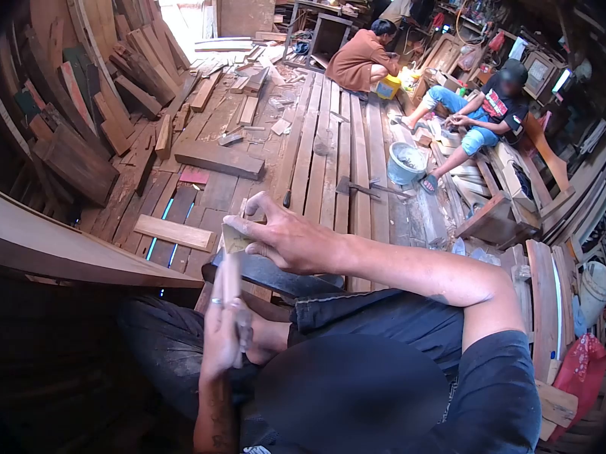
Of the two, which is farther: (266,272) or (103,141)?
(103,141)

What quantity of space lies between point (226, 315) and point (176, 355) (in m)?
0.208

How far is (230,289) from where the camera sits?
33.8 centimetres

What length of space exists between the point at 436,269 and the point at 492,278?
0.276 feet

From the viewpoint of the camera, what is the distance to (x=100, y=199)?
1001mm

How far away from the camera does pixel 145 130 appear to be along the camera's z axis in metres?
1.298

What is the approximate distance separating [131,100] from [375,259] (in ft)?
6.894

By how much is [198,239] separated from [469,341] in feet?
3.624

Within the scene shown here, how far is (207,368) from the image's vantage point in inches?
11.28

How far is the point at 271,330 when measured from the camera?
464 millimetres

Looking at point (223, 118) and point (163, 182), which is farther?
point (223, 118)

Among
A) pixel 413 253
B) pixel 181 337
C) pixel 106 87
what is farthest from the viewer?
pixel 106 87

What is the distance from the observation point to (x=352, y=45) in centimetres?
146.9

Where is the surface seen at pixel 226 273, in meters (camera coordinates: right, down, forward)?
(-0.117, 0.072, 0.339)

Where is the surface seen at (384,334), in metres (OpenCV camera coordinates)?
(0.120, 0.159, 0.304)

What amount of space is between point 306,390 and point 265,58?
267.1 centimetres

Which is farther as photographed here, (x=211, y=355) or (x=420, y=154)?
(x=420, y=154)

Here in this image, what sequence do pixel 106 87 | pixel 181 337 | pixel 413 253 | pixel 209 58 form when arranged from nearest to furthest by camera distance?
pixel 413 253 → pixel 181 337 → pixel 106 87 → pixel 209 58

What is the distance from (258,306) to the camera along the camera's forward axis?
24.44 inches

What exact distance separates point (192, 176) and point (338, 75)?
4.782 feet

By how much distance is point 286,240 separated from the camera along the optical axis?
29.3 centimetres

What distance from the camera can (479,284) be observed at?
0.221 m

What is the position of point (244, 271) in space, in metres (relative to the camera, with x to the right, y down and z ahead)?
(-0.114, 0.086, 0.439)
